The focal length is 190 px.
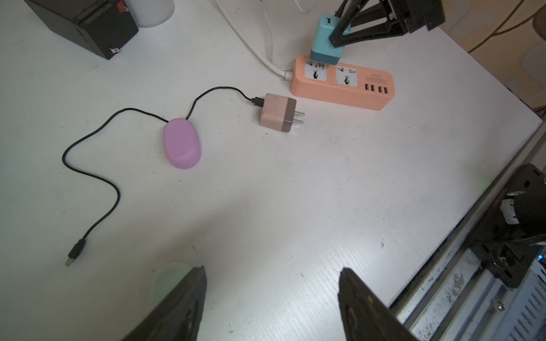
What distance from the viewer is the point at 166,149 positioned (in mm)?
225

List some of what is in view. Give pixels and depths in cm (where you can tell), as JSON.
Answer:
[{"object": "pink-and-brown charger", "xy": [277, 114], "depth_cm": 26.0}, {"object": "orange power strip", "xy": [343, 91], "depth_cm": 28.4}, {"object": "black cable", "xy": [63, 158]}, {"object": "teal charger", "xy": [324, 44], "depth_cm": 25.9}, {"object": "loose connector", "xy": [76, 253], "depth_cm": 19.7}]

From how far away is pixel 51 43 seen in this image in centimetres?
28.1

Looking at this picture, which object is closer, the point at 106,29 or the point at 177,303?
the point at 177,303

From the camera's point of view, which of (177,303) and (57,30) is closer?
(177,303)

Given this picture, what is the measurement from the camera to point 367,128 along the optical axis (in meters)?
0.301

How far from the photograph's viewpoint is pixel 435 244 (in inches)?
10.03

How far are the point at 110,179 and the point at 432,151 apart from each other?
0.459 m

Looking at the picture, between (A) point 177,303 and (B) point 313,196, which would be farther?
(B) point 313,196

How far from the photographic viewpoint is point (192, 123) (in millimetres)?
244

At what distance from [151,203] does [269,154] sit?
156mm

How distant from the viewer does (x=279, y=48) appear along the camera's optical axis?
333 millimetres

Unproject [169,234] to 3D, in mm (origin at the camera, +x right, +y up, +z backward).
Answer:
(-118, -69, -219)

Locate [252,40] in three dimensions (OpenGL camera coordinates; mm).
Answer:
(-33, 210, -331)

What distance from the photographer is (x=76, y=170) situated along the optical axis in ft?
0.741

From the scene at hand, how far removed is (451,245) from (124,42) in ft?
1.797

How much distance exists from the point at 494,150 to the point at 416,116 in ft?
0.463

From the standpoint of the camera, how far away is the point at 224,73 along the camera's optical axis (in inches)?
11.86
